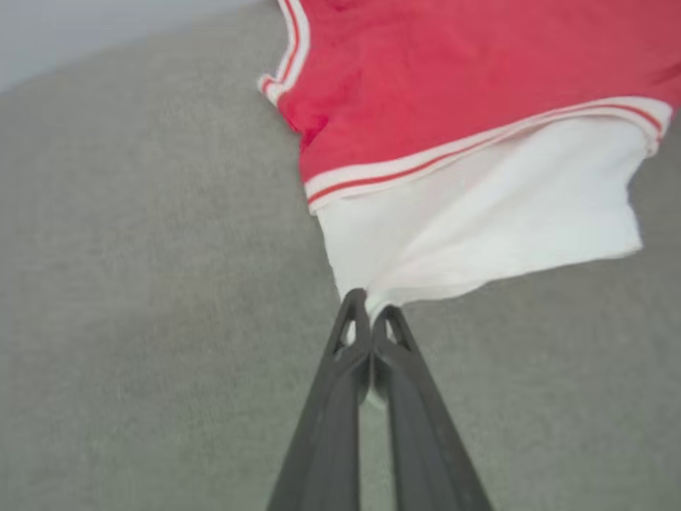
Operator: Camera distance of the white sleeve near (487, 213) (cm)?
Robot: 16.7 cm
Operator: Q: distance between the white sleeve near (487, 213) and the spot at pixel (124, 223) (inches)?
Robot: 8.9 in
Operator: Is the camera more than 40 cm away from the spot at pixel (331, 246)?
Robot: nope
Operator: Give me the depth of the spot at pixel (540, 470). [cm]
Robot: 17.0 cm
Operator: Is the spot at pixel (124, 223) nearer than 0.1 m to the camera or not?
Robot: nope
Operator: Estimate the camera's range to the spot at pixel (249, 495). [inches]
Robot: 7.1 in
